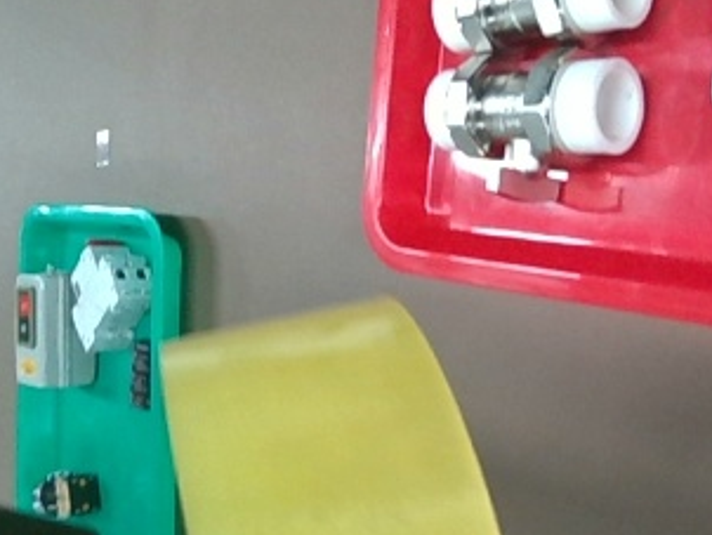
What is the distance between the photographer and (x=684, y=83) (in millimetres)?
397

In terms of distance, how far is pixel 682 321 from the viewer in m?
0.399

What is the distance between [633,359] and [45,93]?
0.675 metres

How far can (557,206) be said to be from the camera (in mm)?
447

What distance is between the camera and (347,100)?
1.866 ft

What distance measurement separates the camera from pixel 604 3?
38.5cm

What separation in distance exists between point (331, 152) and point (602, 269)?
0.224m

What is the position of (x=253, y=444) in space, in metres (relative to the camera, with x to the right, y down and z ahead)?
(-0.019, 0.034, 0.173)

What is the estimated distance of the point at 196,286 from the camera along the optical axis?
0.698 metres

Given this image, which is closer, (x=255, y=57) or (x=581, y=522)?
(x=581, y=522)

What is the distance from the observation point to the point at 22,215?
945mm

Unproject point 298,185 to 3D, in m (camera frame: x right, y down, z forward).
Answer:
(-0.037, -0.053, 0.606)

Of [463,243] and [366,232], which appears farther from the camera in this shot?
[366,232]

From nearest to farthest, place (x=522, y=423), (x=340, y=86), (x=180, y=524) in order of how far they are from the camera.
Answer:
1. (x=522, y=423)
2. (x=340, y=86)
3. (x=180, y=524)

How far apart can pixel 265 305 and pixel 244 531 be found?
1.544ft

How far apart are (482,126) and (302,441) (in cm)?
28.3

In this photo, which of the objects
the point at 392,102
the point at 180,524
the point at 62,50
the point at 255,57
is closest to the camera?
the point at 392,102

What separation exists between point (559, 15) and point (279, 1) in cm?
26.9

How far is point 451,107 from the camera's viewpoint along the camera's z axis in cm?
43.9

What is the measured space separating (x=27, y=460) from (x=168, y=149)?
36.4 cm

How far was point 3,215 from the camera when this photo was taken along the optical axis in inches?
38.65

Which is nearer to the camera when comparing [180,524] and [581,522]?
[581,522]

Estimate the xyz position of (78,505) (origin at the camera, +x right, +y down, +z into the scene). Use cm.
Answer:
(-24.3, 21.0, 80.4)
